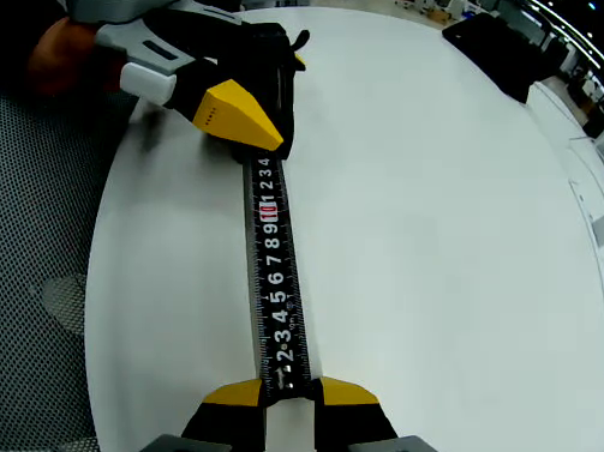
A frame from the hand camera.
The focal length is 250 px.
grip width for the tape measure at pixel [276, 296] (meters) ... 0.023
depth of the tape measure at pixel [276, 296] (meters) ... 0.120
